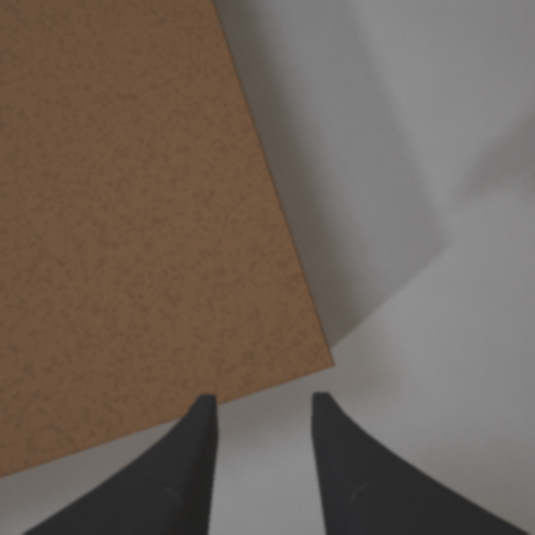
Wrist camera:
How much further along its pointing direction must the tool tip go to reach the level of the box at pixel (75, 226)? approximately 45 mm
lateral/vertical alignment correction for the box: left by 57 mm / up by 33 mm
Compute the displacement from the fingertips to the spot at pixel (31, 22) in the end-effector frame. left by 77 mm / up by 94 mm / forward by 80 mm
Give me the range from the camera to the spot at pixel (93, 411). approximately 116 mm
